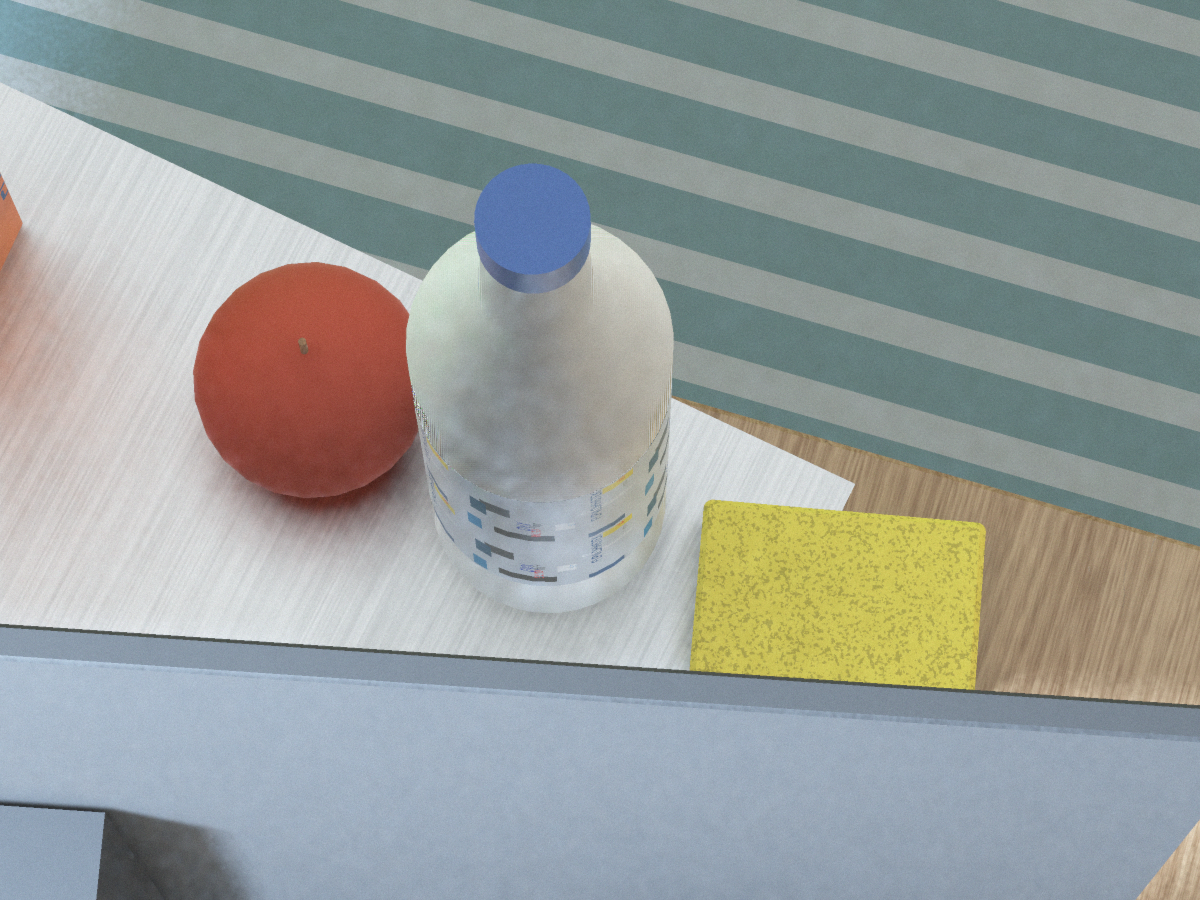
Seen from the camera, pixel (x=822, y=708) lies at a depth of 0.90 m.
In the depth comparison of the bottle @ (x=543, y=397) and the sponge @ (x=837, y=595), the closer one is the bottle.
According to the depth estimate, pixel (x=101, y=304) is 1.40 m from the camera.
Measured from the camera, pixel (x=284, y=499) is 1.39 m away.
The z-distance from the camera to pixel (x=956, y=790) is 0.97 m.
